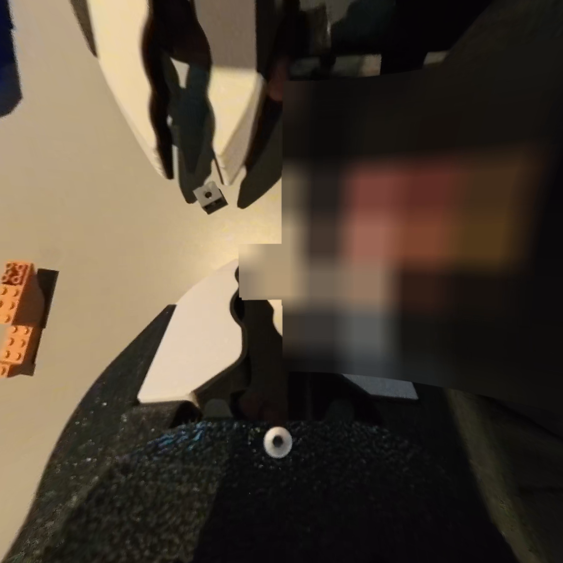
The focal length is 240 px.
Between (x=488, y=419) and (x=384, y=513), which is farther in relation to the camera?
(x=488, y=419)

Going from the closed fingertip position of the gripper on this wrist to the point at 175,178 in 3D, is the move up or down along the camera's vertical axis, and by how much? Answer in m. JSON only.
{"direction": "up", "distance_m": 0.064}

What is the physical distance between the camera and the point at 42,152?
0.587ft

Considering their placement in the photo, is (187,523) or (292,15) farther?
(292,15)

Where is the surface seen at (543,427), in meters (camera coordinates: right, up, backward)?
(0.170, -0.095, -0.153)

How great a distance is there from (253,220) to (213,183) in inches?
1.41

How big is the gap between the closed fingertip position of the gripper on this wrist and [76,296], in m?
0.145

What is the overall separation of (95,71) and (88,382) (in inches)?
9.22

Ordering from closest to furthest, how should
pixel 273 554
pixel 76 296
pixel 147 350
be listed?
pixel 273 554, pixel 147 350, pixel 76 296

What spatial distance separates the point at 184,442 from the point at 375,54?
0.256 m

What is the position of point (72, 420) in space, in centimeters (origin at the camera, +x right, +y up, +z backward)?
(-5.0, -3.3, -5.6)

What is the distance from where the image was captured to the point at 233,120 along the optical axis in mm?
117

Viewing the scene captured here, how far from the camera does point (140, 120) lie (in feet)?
0.397

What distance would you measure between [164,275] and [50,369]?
98mm

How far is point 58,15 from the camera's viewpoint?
193mm

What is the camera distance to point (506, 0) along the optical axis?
0.454 ft

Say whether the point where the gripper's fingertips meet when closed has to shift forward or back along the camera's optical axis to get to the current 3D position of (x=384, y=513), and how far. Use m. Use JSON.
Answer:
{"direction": "back", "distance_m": 0.103}

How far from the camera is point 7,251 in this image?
0.171m

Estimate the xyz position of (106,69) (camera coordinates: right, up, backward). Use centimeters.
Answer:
(-8.3, 10.0, -11.2)

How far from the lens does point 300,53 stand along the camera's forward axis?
0.534 feet

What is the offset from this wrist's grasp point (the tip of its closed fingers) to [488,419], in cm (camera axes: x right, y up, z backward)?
(15.1, -11.1, -2.8)

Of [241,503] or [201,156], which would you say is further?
[201,156]

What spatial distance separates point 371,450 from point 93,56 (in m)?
0.304

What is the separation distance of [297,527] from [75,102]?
281 mm

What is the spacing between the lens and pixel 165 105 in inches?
4.99

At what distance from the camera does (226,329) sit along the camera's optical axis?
0.081 m

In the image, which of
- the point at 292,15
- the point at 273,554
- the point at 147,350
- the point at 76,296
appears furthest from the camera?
the point at 76,296
